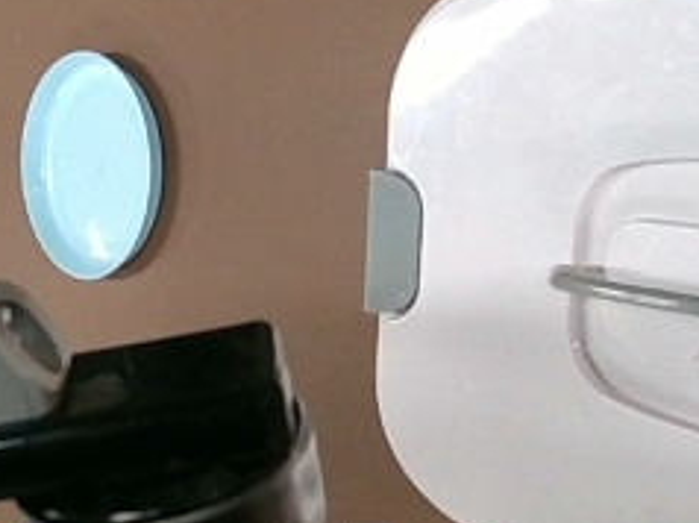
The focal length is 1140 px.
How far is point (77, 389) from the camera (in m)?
0.132
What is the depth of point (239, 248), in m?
0.812
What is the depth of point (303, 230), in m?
0.764
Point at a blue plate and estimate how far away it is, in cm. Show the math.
Position in the image: (92, 130)
Endpoints: (92, 54), (92, 277)
Size in pixels = 277 - 54 = 223 px
Physical size ≈ 18.0 cm
Depth = focal length × physical size / size in pixels = 1140 × 18.0 / 223 = 92.0 cm
